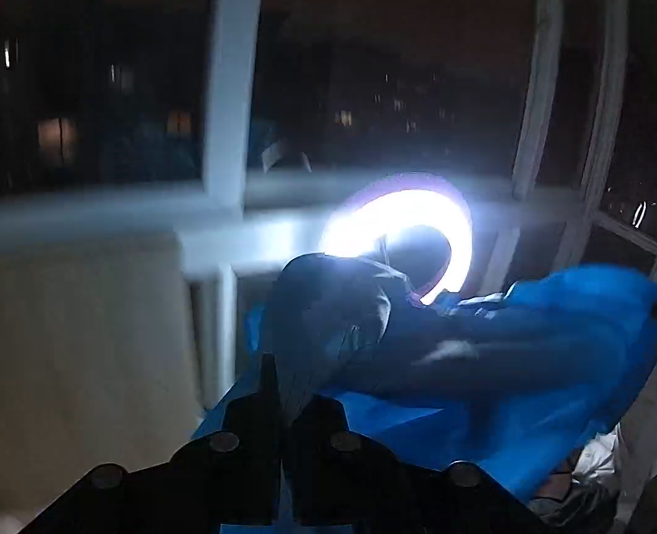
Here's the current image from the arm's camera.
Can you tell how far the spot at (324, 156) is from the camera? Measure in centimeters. It's roughly 62.3 cm from the lens.
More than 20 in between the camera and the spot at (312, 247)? yes
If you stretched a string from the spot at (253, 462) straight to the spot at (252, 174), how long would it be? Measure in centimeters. Roughly 50.8 cm in a straight line.
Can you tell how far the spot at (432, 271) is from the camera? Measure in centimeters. Depth: 69.8 cm.
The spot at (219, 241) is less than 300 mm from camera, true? no
